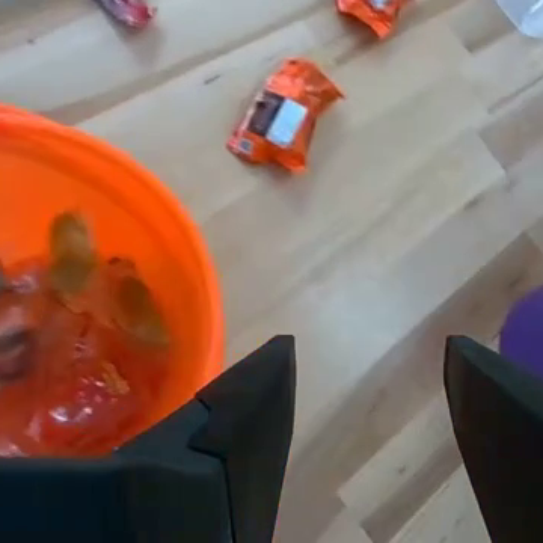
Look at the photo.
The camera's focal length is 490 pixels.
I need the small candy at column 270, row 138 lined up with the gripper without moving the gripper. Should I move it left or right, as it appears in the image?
right
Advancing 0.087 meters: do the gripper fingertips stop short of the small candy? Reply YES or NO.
YES
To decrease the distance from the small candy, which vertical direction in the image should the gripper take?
up
